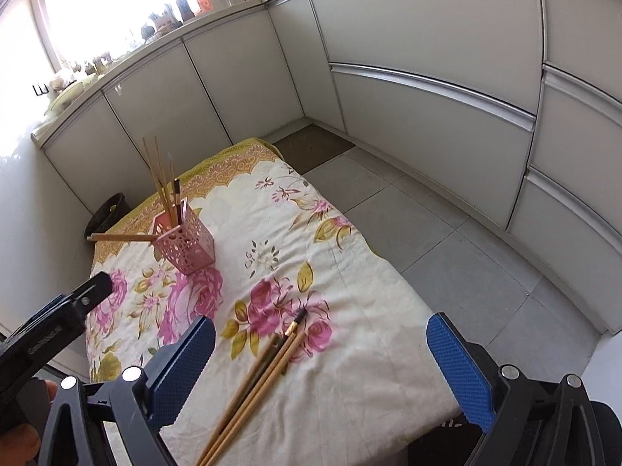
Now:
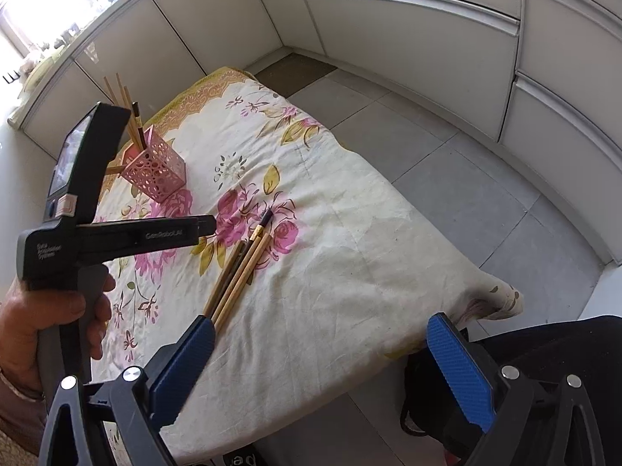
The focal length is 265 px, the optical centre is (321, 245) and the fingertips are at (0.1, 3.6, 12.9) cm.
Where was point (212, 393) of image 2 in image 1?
[241, 465]
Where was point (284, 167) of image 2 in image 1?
[318, 266]
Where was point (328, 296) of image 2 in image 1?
[358, 392]
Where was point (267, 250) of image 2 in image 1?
[301, 346]
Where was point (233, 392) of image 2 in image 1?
out of view
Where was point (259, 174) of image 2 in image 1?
[293, 270]
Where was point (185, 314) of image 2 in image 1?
[214, 392]
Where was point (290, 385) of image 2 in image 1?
[320, 463]
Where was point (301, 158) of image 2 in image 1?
[334, 260]
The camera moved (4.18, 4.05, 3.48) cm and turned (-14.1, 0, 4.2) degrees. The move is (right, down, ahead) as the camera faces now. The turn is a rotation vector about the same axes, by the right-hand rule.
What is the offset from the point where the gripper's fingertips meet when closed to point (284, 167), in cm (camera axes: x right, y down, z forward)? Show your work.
In image 1: (318, 266)
Lens distortion: too large to triangulate
Estimated depth ~ 32.9 cm
Right of the camera ~ -4.8 cm
Down from the camera ~ -10.1 cm
From the fingertips = (right, down, depth) - fingertips = (-4.8, -10.1, 32.9) - (0.1, 3.6, 12.9) = (-4.9, -13.7, 20.0) cm
Would the fingertips close on that exact spot? no
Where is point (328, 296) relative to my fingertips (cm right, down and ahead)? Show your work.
In image 1: (358, 392)
Lens distortion: too large to triangulate
Estimated depth ~ 24.3 cm
Right of the camera = (x - centre x) * depth / focal length = (328 - 321) * 24.3 / 265 = 0.6 cm
Down from the camera = (y - centre y) * depth / focal length = (296 - 245) * 24.3 / 265 = 4.7 cm
From the fingertips = (right, down, depth) - fingertips = (0.6, 4.7, 24.3) - (0.1, 3.6, 12.9) = (0.5, 1.1, 11.4) cm
Would the fingertips close on that exact spot? no
